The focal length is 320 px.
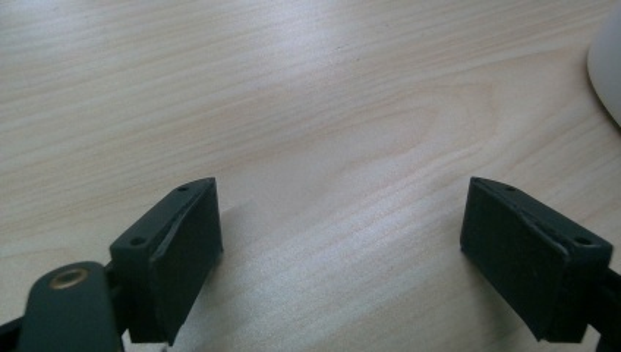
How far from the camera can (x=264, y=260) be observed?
0.352 ft

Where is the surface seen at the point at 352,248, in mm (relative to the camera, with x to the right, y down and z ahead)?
(14, 25, 109)

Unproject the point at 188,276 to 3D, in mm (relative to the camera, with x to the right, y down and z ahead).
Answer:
(-28, 23, 73)

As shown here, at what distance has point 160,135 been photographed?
131mm

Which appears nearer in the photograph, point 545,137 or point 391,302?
point 391,302

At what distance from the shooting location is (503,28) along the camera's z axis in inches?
6.42

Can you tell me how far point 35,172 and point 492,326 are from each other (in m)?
0.172

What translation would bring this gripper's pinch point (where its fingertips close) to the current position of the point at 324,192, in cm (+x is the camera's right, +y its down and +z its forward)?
(-0.4, -0.1, 0.6)

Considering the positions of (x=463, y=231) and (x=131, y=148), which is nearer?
(x=463, y=231)

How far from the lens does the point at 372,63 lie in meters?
0.151

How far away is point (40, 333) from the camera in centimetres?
4.8

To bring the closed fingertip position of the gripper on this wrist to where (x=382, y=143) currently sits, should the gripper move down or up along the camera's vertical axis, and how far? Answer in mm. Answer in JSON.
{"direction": "up", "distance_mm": 21}

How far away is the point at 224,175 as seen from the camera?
0.401 ft

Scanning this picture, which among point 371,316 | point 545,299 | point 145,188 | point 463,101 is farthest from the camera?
point 463,101

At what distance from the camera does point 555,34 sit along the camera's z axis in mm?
162

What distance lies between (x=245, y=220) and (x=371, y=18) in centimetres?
12.4

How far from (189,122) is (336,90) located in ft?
0.213

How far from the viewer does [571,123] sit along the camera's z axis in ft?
0.442

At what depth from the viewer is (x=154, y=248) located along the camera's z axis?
63 mm

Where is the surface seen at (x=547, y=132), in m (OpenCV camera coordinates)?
(0.099, -0.018, 0.133)

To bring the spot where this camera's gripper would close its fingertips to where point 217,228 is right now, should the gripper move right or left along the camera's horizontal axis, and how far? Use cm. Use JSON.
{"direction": "left", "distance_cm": 3.9}

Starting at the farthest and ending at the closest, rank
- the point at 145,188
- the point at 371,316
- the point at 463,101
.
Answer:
the point at 463,101 → the point at 145,188 → the point at 371,316

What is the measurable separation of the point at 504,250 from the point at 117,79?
0.538 ft

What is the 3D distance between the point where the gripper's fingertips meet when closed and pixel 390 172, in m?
0.025

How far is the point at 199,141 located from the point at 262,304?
0.226 feet

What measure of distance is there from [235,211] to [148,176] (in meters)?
0.038

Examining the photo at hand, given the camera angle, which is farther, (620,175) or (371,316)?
(620,175)
